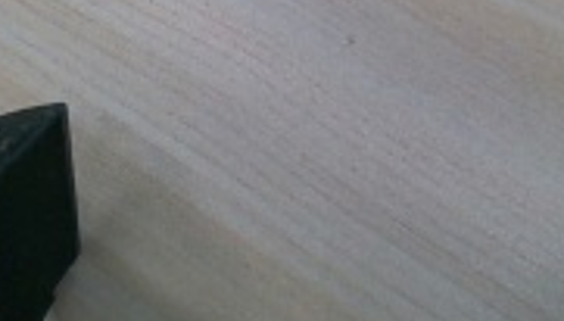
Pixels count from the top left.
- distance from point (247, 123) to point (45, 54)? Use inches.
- roughly 1.5 in
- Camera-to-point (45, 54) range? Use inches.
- roughly 4.5 in
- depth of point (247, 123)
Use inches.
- roughly 4.3 in
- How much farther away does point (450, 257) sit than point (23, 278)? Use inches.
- roughly 0.9 in
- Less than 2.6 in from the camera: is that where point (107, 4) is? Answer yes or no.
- no
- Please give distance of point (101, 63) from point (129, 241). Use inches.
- roughly 1.2 in
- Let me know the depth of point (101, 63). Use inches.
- roughly 4.5 in
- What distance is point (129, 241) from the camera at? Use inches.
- roughly 4.1 in
